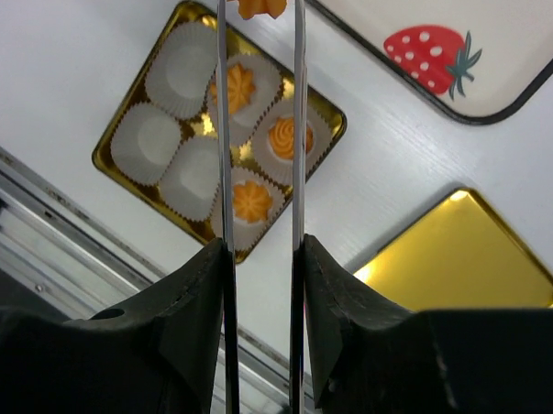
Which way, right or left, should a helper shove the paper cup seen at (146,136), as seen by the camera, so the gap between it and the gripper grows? left
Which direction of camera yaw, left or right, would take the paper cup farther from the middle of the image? right
